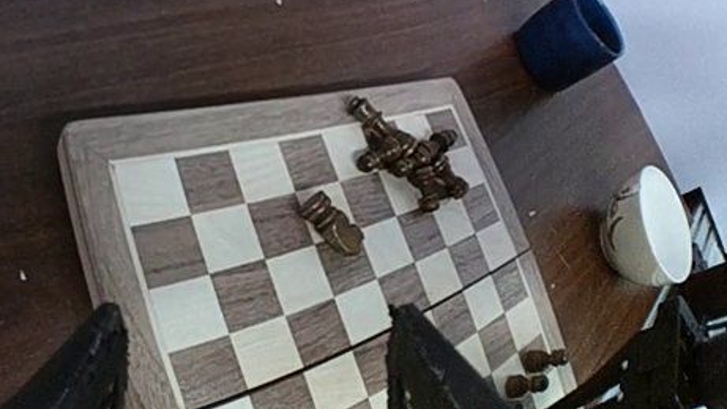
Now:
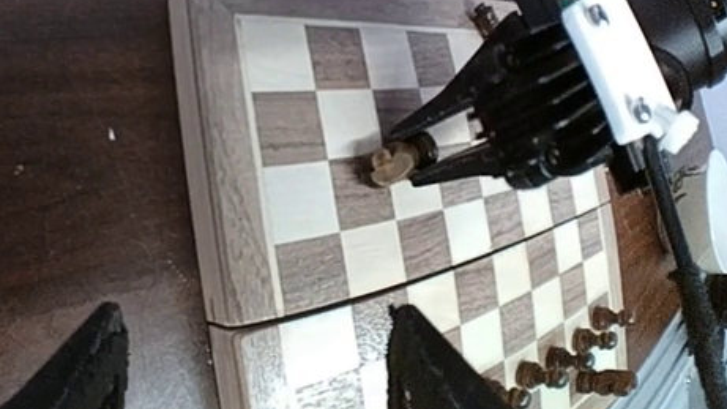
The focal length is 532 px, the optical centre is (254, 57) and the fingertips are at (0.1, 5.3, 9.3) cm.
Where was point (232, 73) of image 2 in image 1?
[111, 213]
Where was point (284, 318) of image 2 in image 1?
out of view
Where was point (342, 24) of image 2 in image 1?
[212, 150]
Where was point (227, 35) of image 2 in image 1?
[104, 181]
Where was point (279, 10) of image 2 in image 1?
[150, 149]
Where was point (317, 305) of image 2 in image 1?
[216, 399]
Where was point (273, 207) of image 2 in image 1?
[162, 322]
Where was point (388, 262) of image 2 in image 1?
[282, 354]
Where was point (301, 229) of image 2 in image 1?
[191, 337]
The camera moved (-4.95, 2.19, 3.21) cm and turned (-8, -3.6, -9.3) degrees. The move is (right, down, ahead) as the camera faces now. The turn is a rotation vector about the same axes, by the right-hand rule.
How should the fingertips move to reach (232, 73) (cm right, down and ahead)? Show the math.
Match in image 1: (111, 213)
Lens distortion: too large to triangulate
Depth ≈ 20.7 cm
Right of the camera = (x − centre x) × depth / focal length = (232 − 254) × 20.7 / 532 = -0.9 cm
Down from the camera = (y − centre y) × depth / focal length = (73 − 57) × 20.7 / 532 = 0.6 cm
Offset = (right, down, depth) − fingertips = (-0.9, 0.6, 20.7) − (0.1, 5.3, 9.3) = (-1.0, -4.7, 11.4) cm
Between the fingers? no
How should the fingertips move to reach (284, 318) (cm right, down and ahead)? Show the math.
Match in image 1: out of view, so can't triangulate
Depth ≈ 18.5 cm
Right of the camera ≈ 1.2 cm
Down from the camera ≈ 9.9 cm
Offset = (right, down, depth) − fingertips = (1.2, 9.9, 18.5) − (0.1, 5.3, 9.3) = (1.1, 4.6, 9.2) cm
Between the fingers? no
